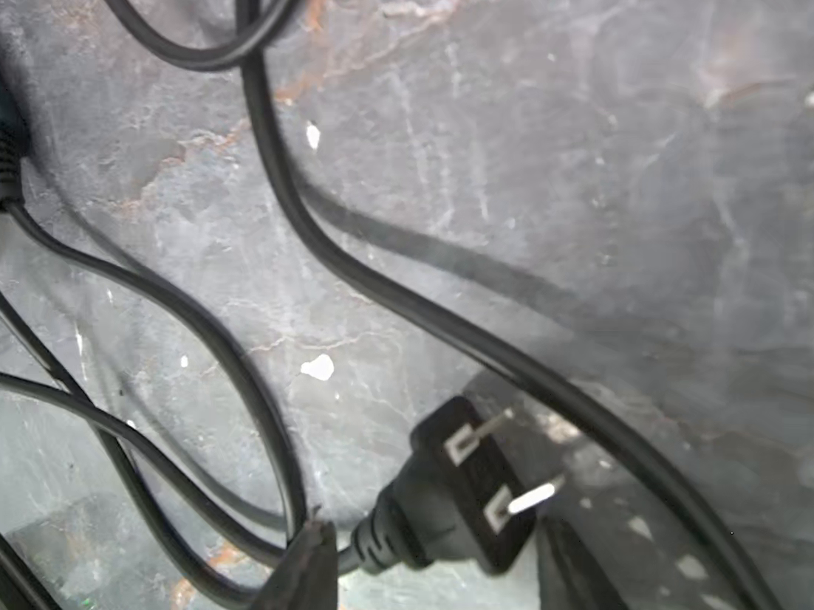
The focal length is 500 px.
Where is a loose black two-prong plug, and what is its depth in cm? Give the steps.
Position in the image: (457, 489)
Endpoints: (397, 474), (515, 561)
Span in pixels = √((515 - 397)² + (561 - 474)²) = 147 px
Actual span ≈ 2.7 cm
Depth = focal length × actual span / span in pixels = 500 × 2.7 / 147 = 9.2 cm
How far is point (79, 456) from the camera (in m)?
0.227
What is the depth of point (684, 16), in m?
0.072
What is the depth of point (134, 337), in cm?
18.0
